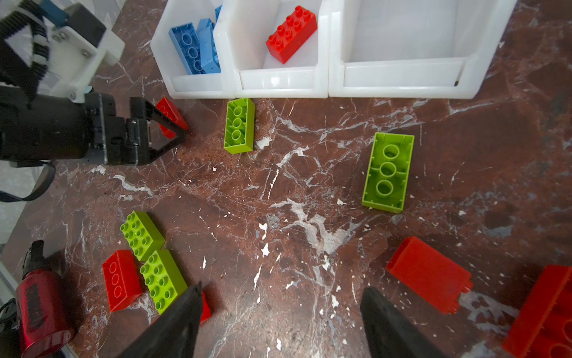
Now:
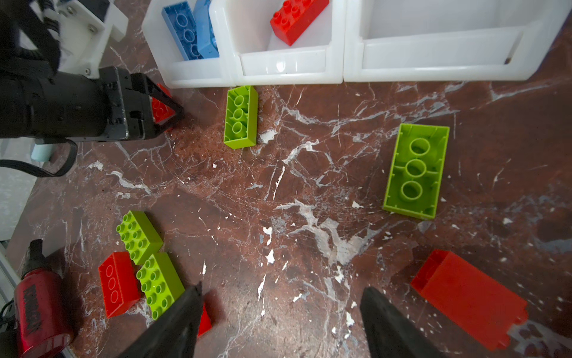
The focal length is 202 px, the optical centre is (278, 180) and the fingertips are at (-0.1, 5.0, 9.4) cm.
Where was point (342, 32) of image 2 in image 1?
[326, 56]
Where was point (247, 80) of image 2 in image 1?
[245, 93]
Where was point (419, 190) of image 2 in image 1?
[390, 188]
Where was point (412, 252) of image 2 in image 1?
[386, 241]
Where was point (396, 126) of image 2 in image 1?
[373, 135]
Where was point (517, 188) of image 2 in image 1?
[469, 186]
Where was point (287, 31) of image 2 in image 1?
[281, 51]
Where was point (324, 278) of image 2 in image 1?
[313, 267]
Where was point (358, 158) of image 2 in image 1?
[342, 162]
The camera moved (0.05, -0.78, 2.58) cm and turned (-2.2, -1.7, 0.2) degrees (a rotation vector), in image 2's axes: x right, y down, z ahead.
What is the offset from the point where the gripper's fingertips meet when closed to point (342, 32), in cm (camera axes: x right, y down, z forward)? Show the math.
Same point in image 1: (326, 56)
Lens distortion: small
Corrected for the turn = (326, 56) rotated by (2.2, 1.7, -0.2) degrees = (333, 44)
Parallax in y = 44 - 32 = 12 px
Pixels from centre = 44 - 180 = -136 px
Depth = (focal length × move down - pixels from centre × move ahead) / parallax = (202 × (-0.78) - (-136) × 2.58) / 12 = (-157.56 - (-350.88)) / 12 = 193.32 / 12 = 16.1 cm
Right of the camera ≈ 5.1 cm
Down from the camera ≈ -11.1 cm
From the fingertips = (right, down, depth) - fingertips = (5.1, -11.1, 16.1) - (-0.1, 5.0, 9.4) = (5.2, -16.1, 6.7) cm
Between the fingers? no
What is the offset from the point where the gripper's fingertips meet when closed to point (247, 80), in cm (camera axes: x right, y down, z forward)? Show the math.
Same point in image 1: (245, 93)
Lens distortion: small
Corrected for the turn = (245, 93) rotated by (2.2, 1.7, -0.2) degrees = (250, 84)
Parallax in y = 84 - 80 = 4 px, too small to triangulate
Depth ≈ 22.0 cm
Right of the camera ≈ -3.4 cm
Down from the camera ≈ -10.2 cm
From the fingertips = (right, down, depth) - fingertips = (-3.4, -10.2, 22.0) - (-0.1, 5.0, 9.4) = (-3.3, -15.2, 12.6) cm
Between the fingers? no
